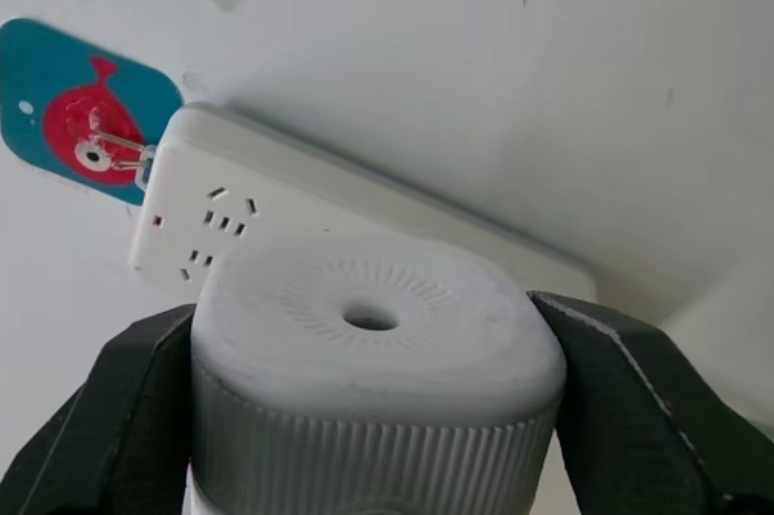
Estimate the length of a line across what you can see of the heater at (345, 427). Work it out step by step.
Physical size ~ 4.9 cm
Opposite edges: (193, 427), (552, 427)
Size in pixels = 552 - 193 = 359 px
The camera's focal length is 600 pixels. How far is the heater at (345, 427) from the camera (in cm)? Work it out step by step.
Distance = focal length * physical size / size in pixels = 600 * 4.9 / 359 = 8.2 cm
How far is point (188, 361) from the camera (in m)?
0.089
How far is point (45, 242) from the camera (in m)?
0.304
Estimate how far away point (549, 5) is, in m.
0.180
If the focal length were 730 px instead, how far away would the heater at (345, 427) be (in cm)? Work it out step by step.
Distance = focal length * physical size / size in pixels = 730 * 4.9 / 359 = 10.0 cm
